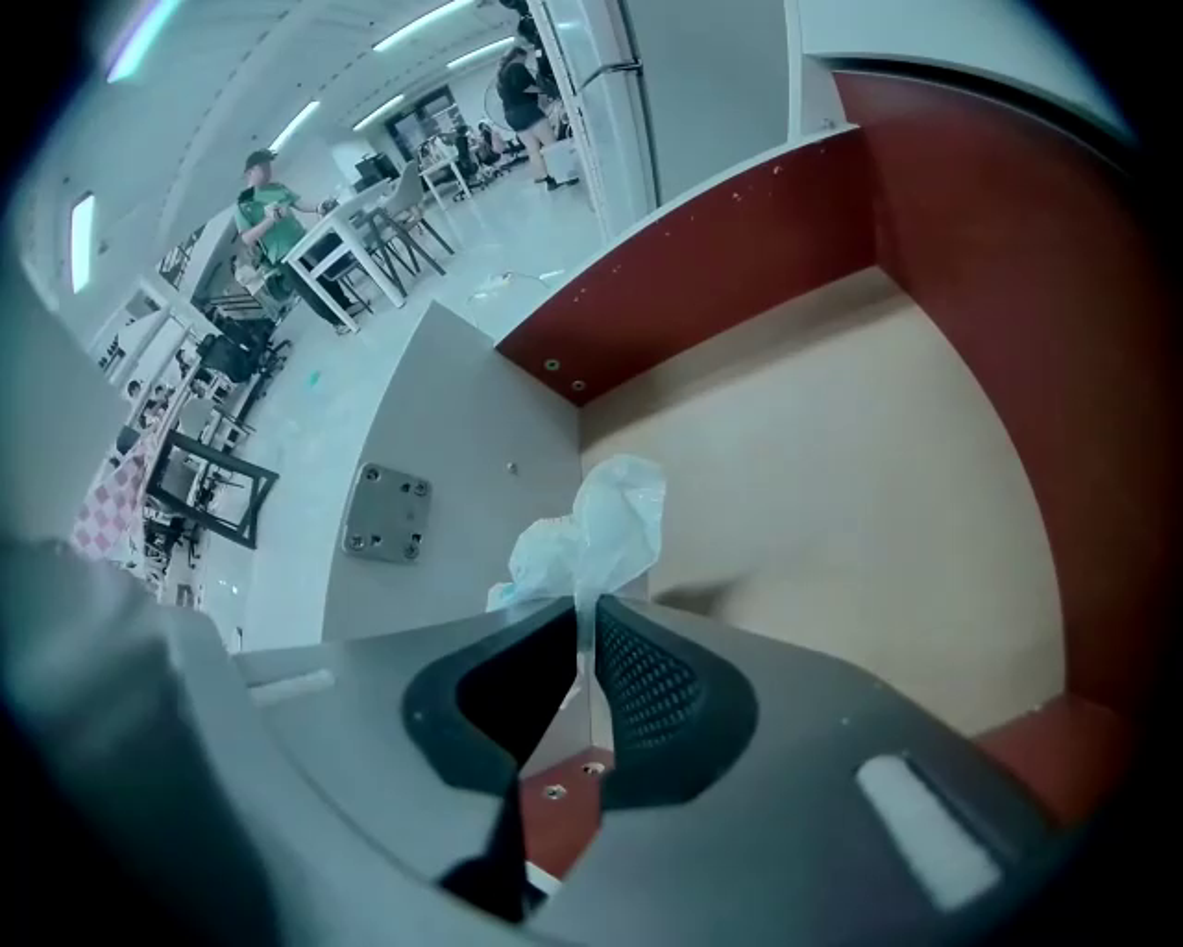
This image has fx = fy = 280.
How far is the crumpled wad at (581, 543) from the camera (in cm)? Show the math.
Physical span ≈ 4.1 cm
Endpoints: (549, 518), (629, 582)
Span in the image = √((629 − 549)² + (582 − 518)²) = 102 px
Distance = focal length × physical span / span in the image = 280 × 4.1 / 102 = 11.3 cm
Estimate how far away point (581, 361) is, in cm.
20.4
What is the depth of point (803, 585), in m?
0.107
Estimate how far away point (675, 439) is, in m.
0.175
